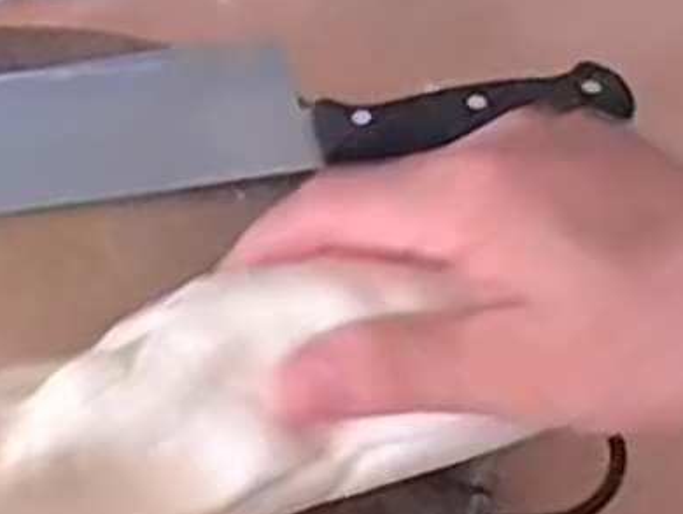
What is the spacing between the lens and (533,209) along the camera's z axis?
0.934 ft

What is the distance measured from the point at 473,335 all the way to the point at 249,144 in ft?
0.705

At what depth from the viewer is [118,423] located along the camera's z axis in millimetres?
281

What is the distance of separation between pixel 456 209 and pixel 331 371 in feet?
0.143

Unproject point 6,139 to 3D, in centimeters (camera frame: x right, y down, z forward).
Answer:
(-12.2, -4.3, 48.8)

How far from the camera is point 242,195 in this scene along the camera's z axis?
0.475m

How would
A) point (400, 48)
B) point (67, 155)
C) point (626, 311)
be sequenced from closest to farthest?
1. point (626, 311)
2. point (67, 155)
3. point (400, 48)

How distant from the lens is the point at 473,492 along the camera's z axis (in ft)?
1.273

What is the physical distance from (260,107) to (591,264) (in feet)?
0.784

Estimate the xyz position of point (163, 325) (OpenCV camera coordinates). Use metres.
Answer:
(-0.039, 0.015, 0.295)

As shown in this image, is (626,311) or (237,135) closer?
(626,311)

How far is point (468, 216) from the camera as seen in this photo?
29.2 cm

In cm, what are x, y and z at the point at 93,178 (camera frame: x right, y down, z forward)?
(-8.8, -2.8, 47.8)

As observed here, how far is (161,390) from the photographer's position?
0.930 ft

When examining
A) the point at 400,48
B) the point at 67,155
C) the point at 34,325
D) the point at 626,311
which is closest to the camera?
the point at 626,311

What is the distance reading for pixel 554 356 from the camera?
0.285 m

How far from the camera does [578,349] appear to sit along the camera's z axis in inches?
11.15

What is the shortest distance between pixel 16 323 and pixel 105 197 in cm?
6.2

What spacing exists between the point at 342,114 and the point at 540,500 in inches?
6.17

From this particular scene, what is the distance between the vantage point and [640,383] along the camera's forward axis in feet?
0.923

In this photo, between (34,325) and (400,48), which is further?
(400,48)

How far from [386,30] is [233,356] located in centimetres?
35.1

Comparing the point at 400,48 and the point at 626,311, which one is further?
the point at 400,48
